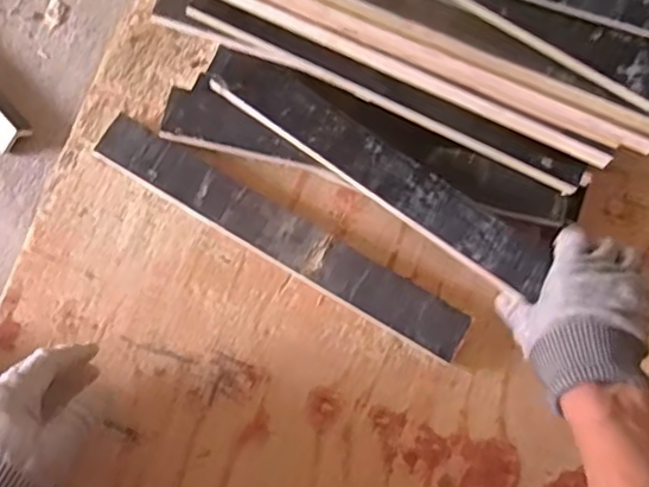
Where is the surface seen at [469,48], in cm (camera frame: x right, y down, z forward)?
(11.8, -15.9, 57.4)

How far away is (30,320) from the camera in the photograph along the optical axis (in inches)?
23.95

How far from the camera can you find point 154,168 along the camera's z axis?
2.095 feet

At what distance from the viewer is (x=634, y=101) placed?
56.9 cm

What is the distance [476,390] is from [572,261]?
151 mm

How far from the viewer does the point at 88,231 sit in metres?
0.634

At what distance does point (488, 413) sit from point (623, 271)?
0.571ft

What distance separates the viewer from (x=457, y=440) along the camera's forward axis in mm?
622

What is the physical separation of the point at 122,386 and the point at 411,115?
13.81 inches

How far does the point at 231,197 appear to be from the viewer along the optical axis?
0.637 metres

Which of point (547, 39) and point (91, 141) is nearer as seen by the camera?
point (547, 39)

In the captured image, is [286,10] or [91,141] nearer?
[286,10]

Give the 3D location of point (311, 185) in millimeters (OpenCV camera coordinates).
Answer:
(-13, -55, 661)

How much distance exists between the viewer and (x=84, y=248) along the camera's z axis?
63.0 centimetres

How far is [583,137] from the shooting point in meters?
0.597

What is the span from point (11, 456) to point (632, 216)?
582 millimetres

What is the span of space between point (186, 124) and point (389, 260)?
0.227 m

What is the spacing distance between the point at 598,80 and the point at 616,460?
0.962ft

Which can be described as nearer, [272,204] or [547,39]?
[547,39]

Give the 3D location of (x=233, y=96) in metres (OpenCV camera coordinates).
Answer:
(-0.084, -0.134, 0.633)

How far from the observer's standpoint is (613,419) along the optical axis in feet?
1.546
